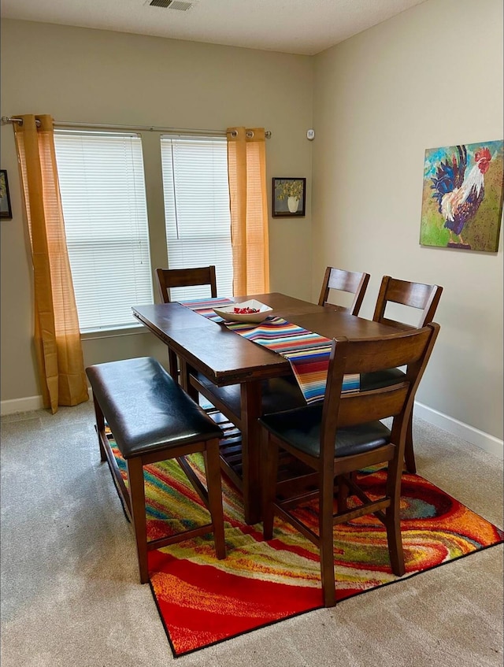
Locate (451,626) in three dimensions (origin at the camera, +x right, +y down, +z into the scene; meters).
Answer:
(0.68, 1.00, 1.70)

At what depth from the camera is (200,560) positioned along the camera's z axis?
2020mm

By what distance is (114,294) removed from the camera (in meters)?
3.80

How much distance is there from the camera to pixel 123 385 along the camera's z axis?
2.43 m

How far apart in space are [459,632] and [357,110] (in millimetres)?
3303

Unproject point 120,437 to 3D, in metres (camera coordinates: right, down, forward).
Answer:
(-0.50, 0.40, 1.91)

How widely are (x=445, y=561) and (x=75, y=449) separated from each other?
213 cm

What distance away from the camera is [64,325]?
355 cm

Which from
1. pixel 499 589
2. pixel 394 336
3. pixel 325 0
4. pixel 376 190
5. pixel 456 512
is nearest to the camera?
pixel 394 336

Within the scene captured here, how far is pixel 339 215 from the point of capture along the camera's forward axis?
13.1ft

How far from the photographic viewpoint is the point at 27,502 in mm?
2486

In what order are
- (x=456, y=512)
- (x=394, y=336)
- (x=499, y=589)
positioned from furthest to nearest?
(x=456, y=512), (x=499, y=589), (x=394, y=336)

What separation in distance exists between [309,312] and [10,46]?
2.58 meters

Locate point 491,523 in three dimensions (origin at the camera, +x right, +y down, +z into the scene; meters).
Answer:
(1.08, 0.86, 2.24)

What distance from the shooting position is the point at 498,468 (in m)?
2.71

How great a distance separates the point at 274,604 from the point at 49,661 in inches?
30.1

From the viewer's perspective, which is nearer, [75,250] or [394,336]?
[394,336]

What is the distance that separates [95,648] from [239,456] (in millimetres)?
1102

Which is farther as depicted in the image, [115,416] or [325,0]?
[325,0]

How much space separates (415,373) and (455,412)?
1.61m

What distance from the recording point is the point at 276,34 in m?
3.53

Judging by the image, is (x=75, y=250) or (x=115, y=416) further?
(x=75, y=250)

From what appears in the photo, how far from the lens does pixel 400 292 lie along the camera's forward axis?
2.67 metres
